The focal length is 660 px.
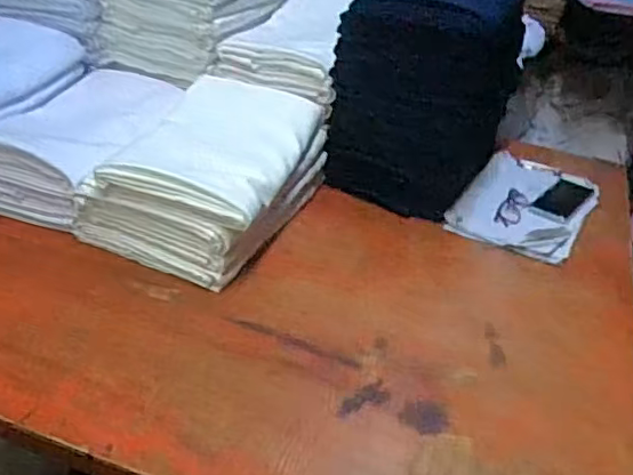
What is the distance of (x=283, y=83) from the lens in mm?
1275

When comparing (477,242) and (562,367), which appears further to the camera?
(477,242)

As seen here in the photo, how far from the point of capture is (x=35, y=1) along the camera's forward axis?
56.10 inches

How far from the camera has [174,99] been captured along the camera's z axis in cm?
127.3

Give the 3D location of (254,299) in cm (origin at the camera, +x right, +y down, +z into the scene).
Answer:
(-9.4, 9.4, 99.3)

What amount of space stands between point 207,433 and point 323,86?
2.357 feet

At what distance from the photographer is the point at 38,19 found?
1415mm

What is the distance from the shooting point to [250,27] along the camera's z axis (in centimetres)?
138.4

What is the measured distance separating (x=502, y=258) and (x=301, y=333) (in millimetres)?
415

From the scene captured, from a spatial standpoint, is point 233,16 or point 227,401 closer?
point 227,401

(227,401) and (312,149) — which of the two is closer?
(227,401)

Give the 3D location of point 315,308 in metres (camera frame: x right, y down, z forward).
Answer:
(-0.001, 0.107, 0.991)

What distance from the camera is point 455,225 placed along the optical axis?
122.6 centimetres

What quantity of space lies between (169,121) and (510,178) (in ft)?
2.314

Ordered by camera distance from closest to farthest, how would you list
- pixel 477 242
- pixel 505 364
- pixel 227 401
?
pixel 227 401
pixel 505 364
pixel 477 242

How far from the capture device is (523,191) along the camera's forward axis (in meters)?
1.325

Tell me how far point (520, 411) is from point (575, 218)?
0.526m

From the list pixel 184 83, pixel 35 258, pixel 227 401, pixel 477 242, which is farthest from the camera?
pixel 184 83

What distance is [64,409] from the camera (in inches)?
31.28

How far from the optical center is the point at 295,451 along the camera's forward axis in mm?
770

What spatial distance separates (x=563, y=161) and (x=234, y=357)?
40.37 inches

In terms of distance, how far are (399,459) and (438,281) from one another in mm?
377

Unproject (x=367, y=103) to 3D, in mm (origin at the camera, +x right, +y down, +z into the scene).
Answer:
(94, -248, 1208)
